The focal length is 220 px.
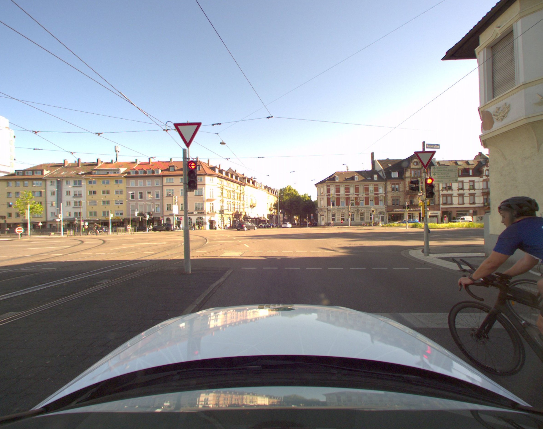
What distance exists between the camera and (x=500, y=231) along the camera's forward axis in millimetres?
1914

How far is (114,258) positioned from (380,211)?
59498 mm

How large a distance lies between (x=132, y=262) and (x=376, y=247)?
11313mm

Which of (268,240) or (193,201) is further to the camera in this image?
(193,201)

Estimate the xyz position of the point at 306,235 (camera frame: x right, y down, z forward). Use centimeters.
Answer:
(326, 195, 2069)

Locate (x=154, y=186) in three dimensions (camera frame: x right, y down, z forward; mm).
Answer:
(-30655, -7211, 58677)

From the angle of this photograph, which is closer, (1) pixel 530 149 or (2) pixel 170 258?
(1) pixel 530 149

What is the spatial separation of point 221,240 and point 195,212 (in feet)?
143

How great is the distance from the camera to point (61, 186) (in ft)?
194

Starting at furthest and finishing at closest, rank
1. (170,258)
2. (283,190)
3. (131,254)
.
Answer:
1. (283,190)
2. (131,254)
3. (170,258)

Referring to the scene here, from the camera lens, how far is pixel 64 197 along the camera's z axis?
59133mm

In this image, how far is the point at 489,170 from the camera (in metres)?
7.40

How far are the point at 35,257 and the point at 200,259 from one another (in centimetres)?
814

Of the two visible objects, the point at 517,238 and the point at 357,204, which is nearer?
the point at 517,238

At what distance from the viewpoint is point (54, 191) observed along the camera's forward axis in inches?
2335

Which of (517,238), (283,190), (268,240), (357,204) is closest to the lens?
(517,238)

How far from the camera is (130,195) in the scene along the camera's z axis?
59.2 m

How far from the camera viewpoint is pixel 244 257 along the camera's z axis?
353 inches

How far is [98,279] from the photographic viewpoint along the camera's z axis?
224 inches

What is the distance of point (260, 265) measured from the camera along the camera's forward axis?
24.8ft

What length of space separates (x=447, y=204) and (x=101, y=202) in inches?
3552

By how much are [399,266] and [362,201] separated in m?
54.4

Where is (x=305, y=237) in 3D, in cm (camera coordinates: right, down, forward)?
(293, 193, 1869)
